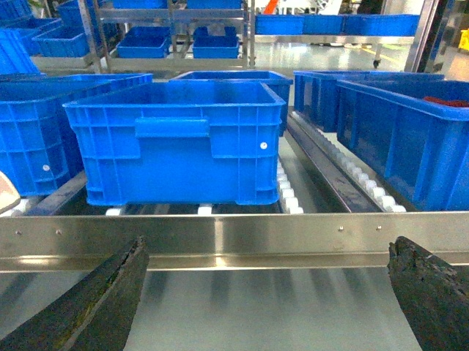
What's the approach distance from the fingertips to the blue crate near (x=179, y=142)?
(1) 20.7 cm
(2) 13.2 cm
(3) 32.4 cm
3
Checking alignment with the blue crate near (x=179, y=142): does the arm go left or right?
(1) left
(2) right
1
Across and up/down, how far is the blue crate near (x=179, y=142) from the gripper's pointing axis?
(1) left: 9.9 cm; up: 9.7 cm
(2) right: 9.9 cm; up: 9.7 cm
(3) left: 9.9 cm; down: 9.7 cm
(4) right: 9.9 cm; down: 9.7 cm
3
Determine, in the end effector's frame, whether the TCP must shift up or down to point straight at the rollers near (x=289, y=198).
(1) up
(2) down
2
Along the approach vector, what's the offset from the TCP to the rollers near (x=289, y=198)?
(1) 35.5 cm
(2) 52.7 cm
1
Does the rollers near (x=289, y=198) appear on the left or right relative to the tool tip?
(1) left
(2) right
2
